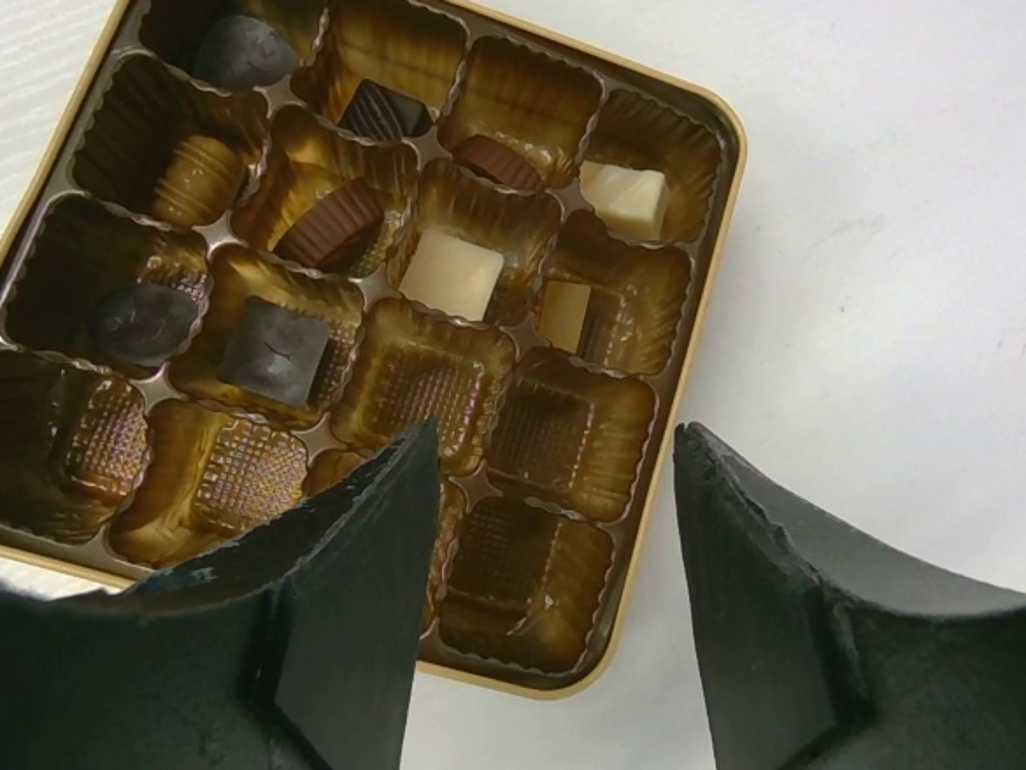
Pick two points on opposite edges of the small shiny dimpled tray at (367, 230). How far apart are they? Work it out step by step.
Real size ≈ 17.9 cm
Edges: (21, 211), (678, 391)
Apparent size = √((678 − 21)² + (391 − 211)²) = 681 px
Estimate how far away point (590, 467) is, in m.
0.248
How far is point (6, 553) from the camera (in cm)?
17.7
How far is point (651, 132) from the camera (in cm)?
24.1
